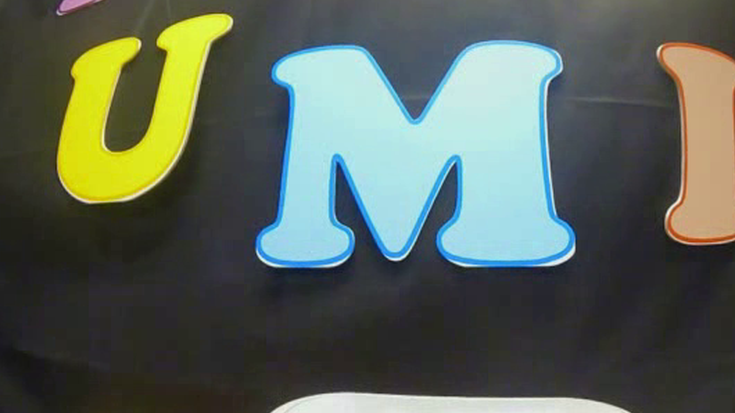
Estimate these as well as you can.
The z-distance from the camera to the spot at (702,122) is 410 millimeters.
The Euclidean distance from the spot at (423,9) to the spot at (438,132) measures 195 millimeters.
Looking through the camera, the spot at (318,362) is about 461 millimeters away.
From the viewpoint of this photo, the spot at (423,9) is 488 millimeters away.
